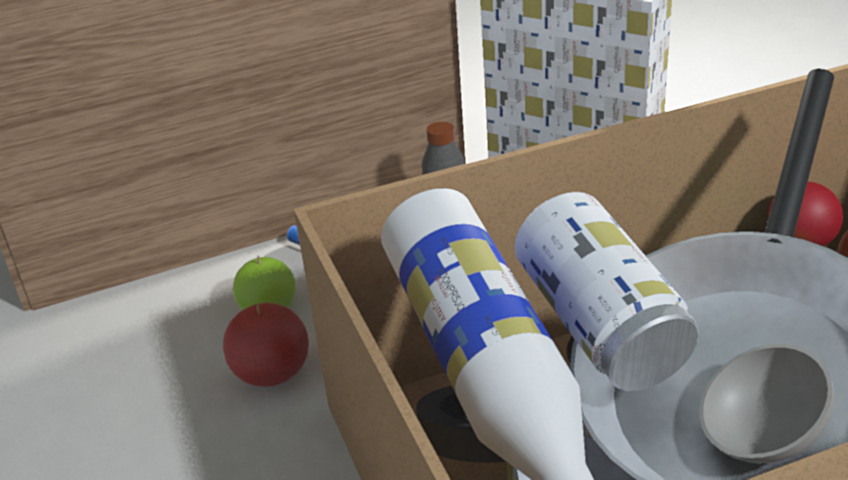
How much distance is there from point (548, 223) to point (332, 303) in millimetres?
173

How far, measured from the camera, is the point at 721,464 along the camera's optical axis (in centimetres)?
72.8

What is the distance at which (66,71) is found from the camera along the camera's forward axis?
1.01m

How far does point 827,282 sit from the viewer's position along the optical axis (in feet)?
2.56

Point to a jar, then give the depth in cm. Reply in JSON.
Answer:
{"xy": [606, 292], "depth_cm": 70.9}

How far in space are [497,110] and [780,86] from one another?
1.068 feet

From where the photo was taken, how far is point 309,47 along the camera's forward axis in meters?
1.10

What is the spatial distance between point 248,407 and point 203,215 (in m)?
0.27

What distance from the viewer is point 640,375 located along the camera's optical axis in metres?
0.72

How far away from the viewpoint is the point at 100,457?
0.93m

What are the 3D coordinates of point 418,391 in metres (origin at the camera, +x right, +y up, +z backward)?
(-0.005, -0.142, -0.965)

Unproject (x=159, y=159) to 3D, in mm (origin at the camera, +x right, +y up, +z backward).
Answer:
(-281, 86, -1093)

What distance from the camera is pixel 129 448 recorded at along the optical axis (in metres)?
0.94

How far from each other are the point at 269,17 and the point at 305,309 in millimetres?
307

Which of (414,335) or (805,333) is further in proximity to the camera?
(414,335)

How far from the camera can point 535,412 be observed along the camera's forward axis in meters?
0.65

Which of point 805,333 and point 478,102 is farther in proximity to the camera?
point 478,102

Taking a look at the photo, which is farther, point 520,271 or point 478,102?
point 478,102
